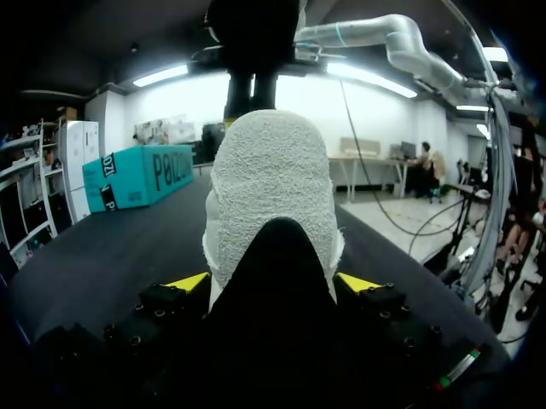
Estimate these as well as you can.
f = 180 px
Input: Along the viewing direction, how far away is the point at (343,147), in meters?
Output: 3.229
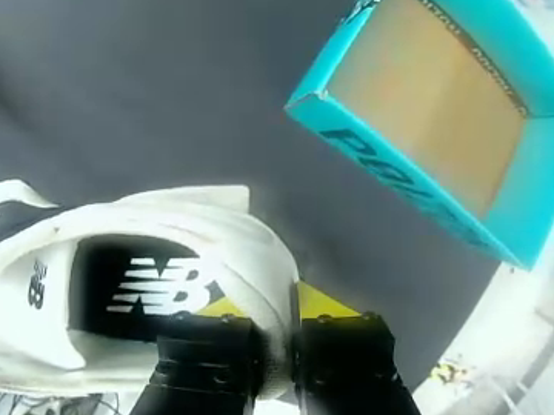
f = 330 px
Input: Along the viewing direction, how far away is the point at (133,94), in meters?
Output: 0.381
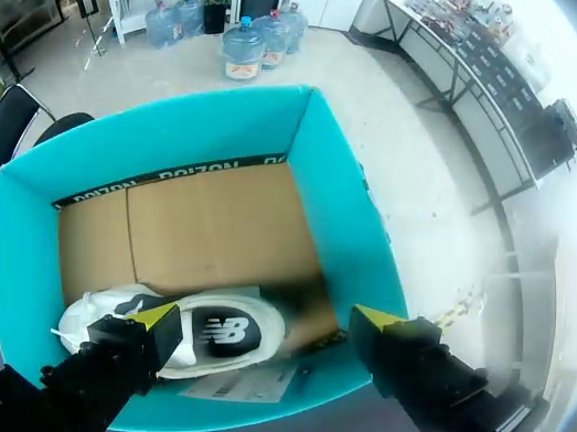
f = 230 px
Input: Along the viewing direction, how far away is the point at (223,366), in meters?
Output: 0.176
